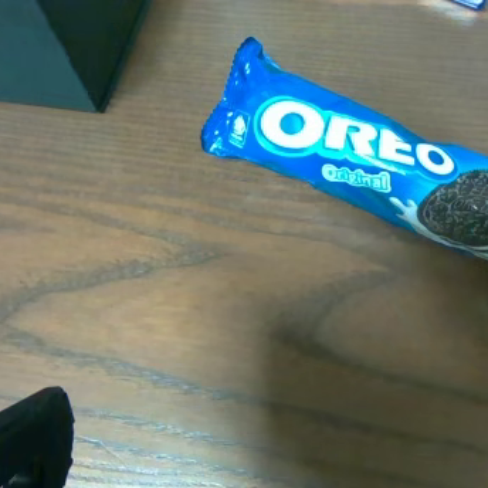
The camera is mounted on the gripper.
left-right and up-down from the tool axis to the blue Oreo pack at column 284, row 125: 0.3cm to the left, then 3.8cm up
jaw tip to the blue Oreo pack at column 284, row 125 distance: 14.4cm
